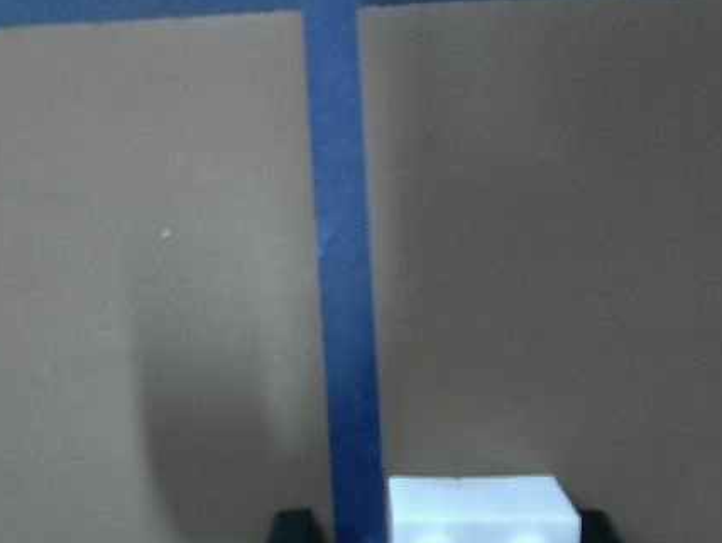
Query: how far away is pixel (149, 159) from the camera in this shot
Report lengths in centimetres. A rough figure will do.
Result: 15 centimeters
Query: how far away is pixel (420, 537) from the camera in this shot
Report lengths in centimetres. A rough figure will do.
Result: 13 centimeters
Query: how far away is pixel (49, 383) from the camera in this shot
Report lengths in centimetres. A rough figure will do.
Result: 16 centimeters
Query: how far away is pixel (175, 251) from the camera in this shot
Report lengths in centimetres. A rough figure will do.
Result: 15 centimeters
